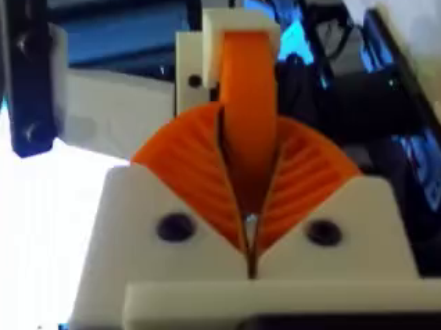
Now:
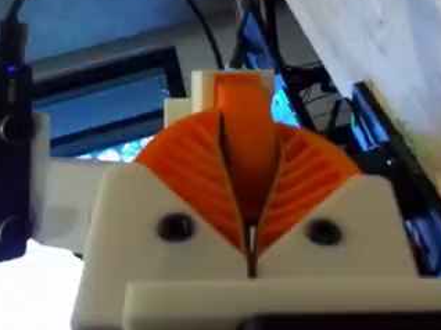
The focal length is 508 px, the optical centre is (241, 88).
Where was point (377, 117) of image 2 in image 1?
[385, 41]
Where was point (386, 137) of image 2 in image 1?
[391, 60]
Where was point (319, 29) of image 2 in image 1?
out of view
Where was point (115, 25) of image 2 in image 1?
out of view
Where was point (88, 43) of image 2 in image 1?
out of view
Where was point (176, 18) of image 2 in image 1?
out of view
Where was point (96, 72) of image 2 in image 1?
[118, 2]
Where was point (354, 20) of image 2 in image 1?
out of view
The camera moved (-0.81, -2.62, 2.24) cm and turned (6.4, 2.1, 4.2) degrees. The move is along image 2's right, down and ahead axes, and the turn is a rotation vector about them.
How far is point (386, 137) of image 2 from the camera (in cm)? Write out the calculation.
Same point in image 1: (391, 60)
Lens distortion: small
Without the rotation = (391, 60) rotated by (-6.4, -2.1, -4.2) degrees = (370, 107)
Parallax in y = 107 − 137 = -30 px
Pixels from centre = 107 − 88 = 19 px
Depth = (focal length × move down − pixels from centre × move ahead) ÷ parallax = (508 × (-2.62) − 19 × 2.24) ÷ (-30) = (-1330.96 − 42.56) ÷ (-30) = -1373.52 ÷ (-30) = 45.8 cm
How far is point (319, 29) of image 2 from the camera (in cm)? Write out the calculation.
Same point in image 1: out of view, so can't triangulate
Depth ≈ 63.2 cm
